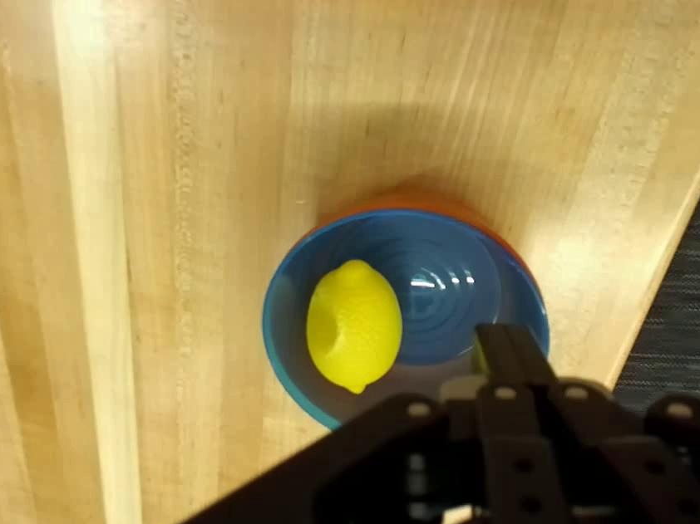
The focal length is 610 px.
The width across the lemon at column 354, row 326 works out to 4.7 cm.
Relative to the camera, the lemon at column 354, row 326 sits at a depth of 25.9 cm.
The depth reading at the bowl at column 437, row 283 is 28.9 cm.
